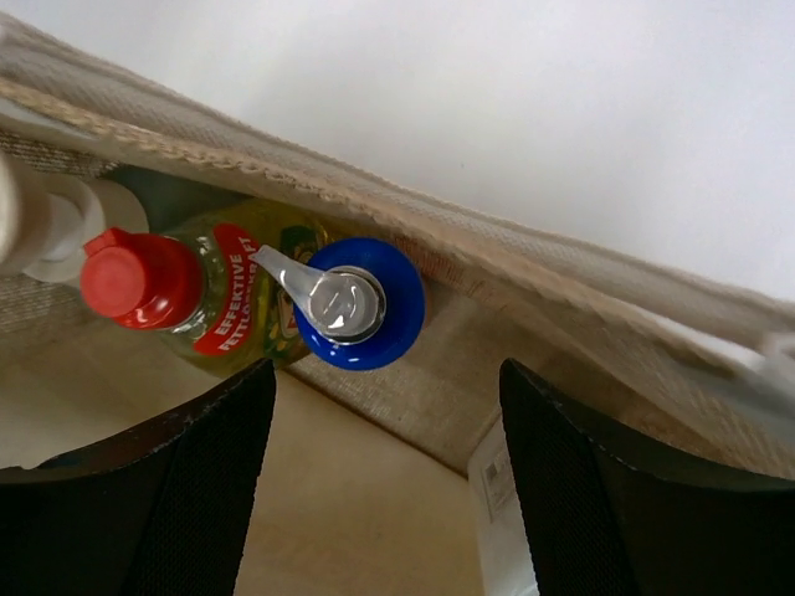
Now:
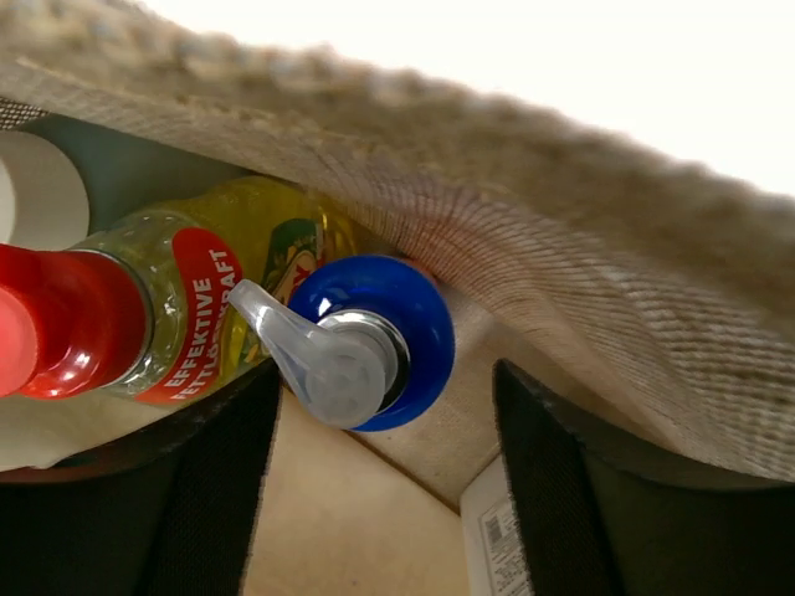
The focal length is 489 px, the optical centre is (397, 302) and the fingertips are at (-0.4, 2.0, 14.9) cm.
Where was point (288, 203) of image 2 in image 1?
[293, 212]
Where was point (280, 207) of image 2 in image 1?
[286, 215]
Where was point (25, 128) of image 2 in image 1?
[103, 176]
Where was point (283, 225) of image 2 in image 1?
[290, 228]
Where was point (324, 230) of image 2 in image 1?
[324, 239]
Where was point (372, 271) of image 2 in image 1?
[359, 247]
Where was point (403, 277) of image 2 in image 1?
[380, 250]
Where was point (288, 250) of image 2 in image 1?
[295, 248]
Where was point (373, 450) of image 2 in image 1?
[387, 430]
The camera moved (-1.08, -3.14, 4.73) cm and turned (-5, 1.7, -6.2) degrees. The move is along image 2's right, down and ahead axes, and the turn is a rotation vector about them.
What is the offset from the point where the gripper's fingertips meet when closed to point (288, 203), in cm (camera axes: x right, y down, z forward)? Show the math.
Match in image 1: (293, 212)
Lens distortion: small
Without the rotation = (293, 212) rotated by (5, -1.7, 6.2) degrees = (288, 154)
Parallax in y = 154 - 203 = -49 px
Pixels from centre = 154 - 302 = -148 px
Depth = (focal length * move down - pixels from centre * move ahead) / parallax = (489 * (-3.14) - (-148) * 4.73) / (-49) = (-1535.46 - (-700.04)) / (-49) = -835.42 / (-49) = 17.0 cm
Right of the camera = (x - centre x) * depth / focal length = (288 - 397) * 17.0 / 489 = -3.8 cm
Down from the camera = (y - centre y) * depth / focal length = (203 - 302) * 17.0 / 489 = -3.4 cm
From the fingertips = (right, down, depth) - fingertips = (-3.8, -3.4, 17.0) - (-0.4, 2.0, 14.9) = (-3.4, -5.4, 2.1) cm
Would closing now pinch that exact spot? no
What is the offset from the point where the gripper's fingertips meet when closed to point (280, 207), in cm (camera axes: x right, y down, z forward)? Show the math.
Match in image 1: (286, 215)
Lens distortion: small
Without the rotation = (286, 215) rotated by (5, -1.7, 6.2) degrees = (281, 157)
Parallax in y = 157 - 207 = -50 px
Pixels from centre = 157 - 302 = -145 px
Depth = (focal length * move down - pixels from centre * move ahead) / parallax = (489 * (-3.14) - (-145) * 4.73) / (-50) = (-1535.46 - (-685.85)) / (-50) = -849.61 / (-50) = 17.0 cm
Right of the camera = (x - centre x) * depth / focal length = (280 - 397) * 17.0 / 489 = -4.1 cm
Down from the camera = (y - centre y) * depth / focal length = (207 - 302) * 17.0 / 489 = -3.3 cm
From the fingertips = (right, down, depth) - fingertips = (-4.1, -3.3, 17.0) - (-0.4, 2.0, 14.9) = (-3.7, -5.3, 2.1) cm
Would closing now pinch that exact spot? no
